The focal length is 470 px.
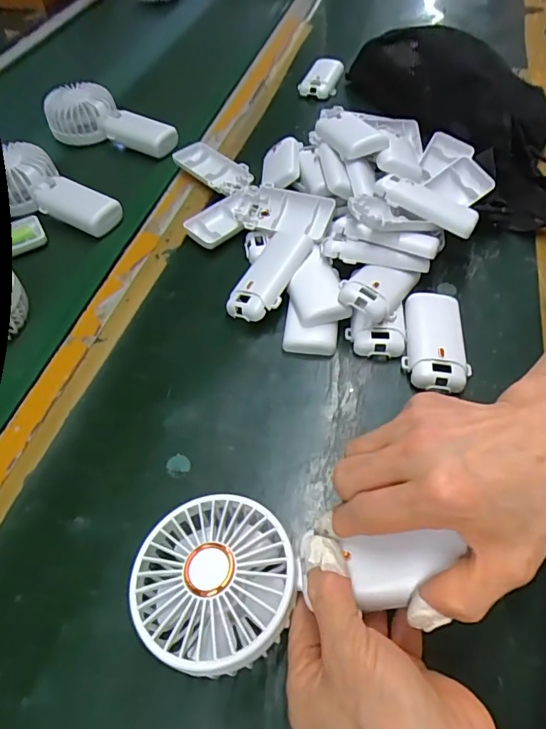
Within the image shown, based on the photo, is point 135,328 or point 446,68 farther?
point 446,68

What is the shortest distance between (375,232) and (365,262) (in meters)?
0.027

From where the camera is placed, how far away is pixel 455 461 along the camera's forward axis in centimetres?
19.7

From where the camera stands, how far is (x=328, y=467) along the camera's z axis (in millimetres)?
323

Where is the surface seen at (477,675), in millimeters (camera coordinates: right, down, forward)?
(110, 167, 250)

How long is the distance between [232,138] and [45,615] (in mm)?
542

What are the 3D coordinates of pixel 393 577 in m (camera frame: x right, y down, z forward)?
(0.059, 0.105, 0.229)

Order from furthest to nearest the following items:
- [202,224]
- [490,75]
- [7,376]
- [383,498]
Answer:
[490,75], [202,224], [7,376], [383,498]

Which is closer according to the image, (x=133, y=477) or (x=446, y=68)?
(x=133, y=477)

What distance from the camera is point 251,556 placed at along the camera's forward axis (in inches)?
9.65

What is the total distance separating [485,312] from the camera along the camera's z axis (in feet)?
1.312

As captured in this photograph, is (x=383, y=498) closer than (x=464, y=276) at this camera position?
Yes

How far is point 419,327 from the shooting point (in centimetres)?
39.3

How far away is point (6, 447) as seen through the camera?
0.339m

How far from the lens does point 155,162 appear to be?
604 millimetres

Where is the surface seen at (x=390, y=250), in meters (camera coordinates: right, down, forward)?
(0.101, -0.097, 0.399)

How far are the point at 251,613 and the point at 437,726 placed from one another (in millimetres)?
90

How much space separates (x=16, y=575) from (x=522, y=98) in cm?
65.6

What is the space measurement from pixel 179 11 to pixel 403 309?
1049 mm

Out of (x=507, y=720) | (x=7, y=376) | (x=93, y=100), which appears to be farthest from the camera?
(x=93, y=100)

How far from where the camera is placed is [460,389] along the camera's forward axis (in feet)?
1.138

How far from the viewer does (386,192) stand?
0.411 m

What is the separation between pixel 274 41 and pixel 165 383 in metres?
0.648
